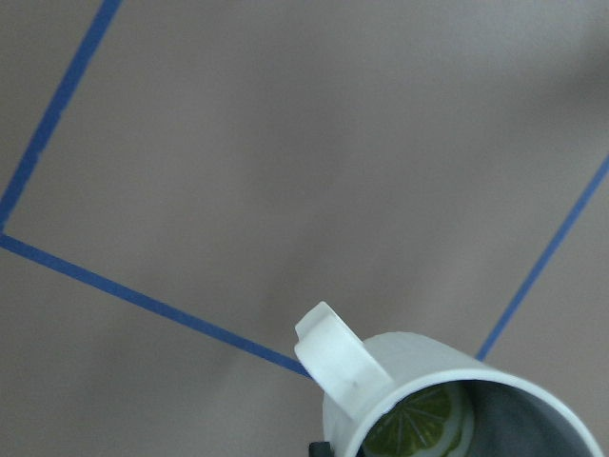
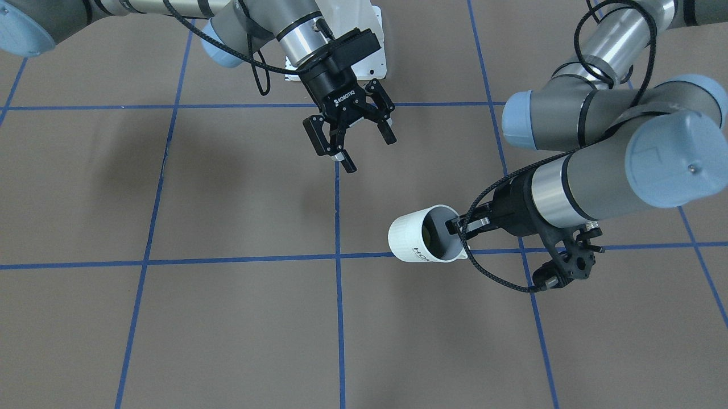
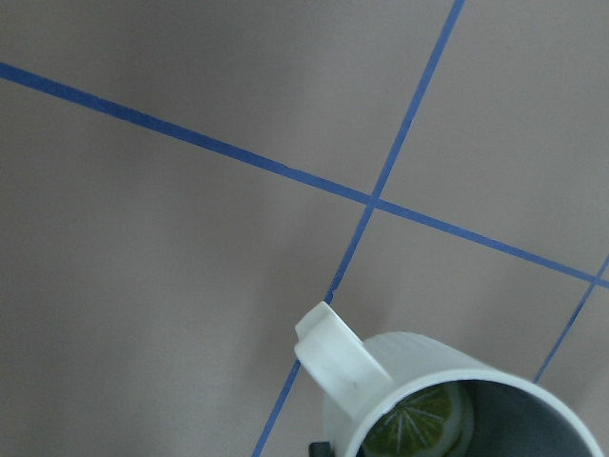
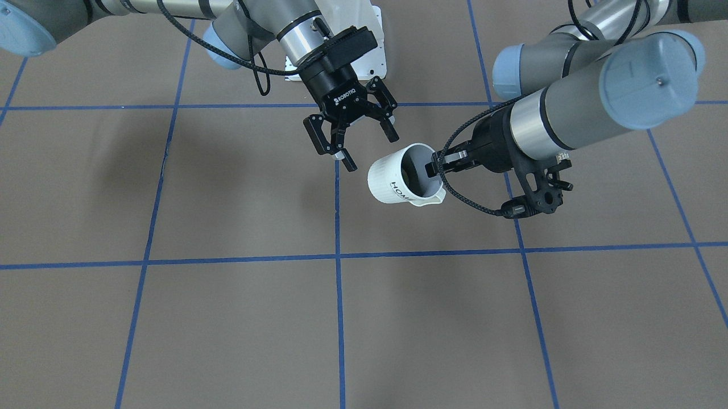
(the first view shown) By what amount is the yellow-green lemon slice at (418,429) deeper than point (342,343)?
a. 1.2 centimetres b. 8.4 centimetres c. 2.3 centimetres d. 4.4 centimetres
d
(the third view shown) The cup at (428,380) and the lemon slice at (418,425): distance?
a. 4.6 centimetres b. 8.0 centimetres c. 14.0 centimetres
a
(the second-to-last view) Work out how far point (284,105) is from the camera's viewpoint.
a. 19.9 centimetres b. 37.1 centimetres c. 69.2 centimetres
b
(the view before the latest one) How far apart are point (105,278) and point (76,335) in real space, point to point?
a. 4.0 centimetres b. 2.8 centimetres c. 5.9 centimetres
c
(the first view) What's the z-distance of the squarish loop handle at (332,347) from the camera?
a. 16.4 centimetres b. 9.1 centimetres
a
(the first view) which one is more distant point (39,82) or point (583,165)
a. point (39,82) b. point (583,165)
b
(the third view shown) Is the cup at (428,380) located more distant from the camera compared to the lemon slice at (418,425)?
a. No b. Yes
a
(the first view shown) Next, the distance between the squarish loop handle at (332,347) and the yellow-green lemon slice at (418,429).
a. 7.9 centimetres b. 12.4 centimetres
a
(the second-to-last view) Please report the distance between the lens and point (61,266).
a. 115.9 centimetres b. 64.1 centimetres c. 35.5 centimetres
c
